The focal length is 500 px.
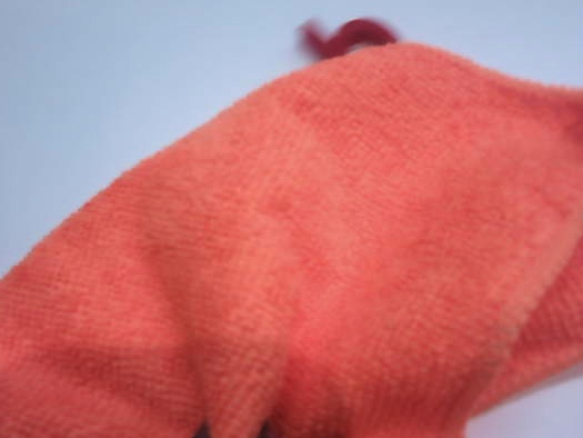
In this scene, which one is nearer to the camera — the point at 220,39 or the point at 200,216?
the point at 200,216

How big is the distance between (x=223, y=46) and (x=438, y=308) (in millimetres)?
117

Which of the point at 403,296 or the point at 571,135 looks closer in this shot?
the point at 403,296

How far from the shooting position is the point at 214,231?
10.7 centimetres

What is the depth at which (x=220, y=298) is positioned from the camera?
0.10 meters

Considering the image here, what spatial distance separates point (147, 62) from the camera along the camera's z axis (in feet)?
0.57

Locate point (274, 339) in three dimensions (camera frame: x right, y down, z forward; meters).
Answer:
(-0.003, 0.023, 0.096)

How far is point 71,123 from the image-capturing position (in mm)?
164

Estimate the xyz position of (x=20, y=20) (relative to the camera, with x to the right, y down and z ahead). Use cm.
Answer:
(-10.2, -7.4, 19.1)

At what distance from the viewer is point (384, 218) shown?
120 millimetres

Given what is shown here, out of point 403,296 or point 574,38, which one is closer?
point 403,296

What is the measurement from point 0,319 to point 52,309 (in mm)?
12

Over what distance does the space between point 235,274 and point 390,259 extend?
1.43 inches

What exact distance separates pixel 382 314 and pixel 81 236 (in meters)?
0.07

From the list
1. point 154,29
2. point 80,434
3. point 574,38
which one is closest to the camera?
point 80,434

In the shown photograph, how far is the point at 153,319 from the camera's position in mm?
105

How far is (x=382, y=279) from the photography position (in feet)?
0.37

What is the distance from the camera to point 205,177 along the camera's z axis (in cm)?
11.4

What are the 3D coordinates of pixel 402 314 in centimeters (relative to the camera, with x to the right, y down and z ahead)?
(2.3, 1.9, 10.3)

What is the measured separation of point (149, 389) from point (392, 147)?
80mm

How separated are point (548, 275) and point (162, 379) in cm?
8.1

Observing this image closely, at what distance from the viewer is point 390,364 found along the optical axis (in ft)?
0.32

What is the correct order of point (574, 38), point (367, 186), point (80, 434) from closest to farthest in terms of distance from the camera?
point (80, 434)
point (367, 186)
point (574, 38)
